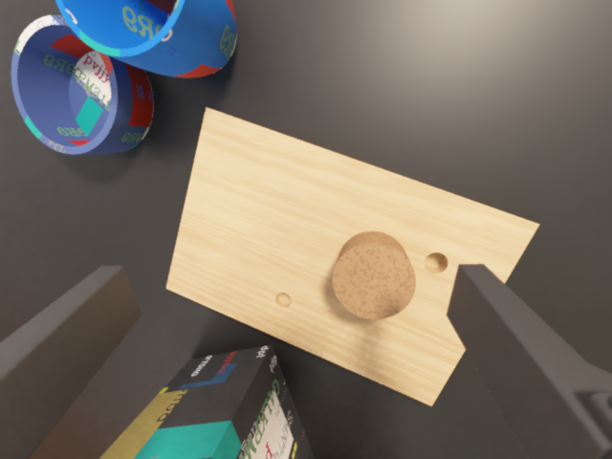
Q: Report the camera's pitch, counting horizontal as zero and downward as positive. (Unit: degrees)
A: 73 degrees
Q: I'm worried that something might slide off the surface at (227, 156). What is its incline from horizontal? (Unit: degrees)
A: 0 degrees
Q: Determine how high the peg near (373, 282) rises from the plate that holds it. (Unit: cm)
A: 2.6 cm
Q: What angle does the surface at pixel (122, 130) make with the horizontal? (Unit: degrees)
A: 87 degrees
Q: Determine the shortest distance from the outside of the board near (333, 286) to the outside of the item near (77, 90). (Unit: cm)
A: 4.2 cm
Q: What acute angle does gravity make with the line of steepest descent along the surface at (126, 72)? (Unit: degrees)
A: 3 degrees
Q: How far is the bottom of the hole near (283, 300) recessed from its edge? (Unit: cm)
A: 0.5 cm
